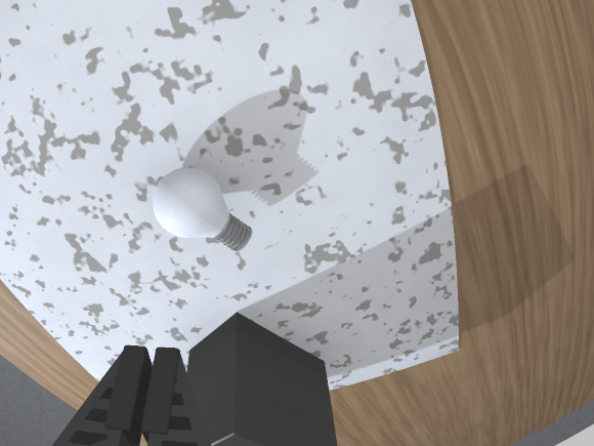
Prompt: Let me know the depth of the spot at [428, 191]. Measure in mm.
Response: Roughly 202 mm.

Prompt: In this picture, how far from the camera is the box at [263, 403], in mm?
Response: The camera is 196 mm from the box at [263, 403].

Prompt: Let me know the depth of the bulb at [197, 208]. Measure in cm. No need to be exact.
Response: Roughly 16 cm.

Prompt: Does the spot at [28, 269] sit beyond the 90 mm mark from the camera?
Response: Yes

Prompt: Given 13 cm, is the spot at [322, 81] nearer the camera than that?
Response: No

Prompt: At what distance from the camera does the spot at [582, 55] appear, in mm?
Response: Roughly 166 mm.

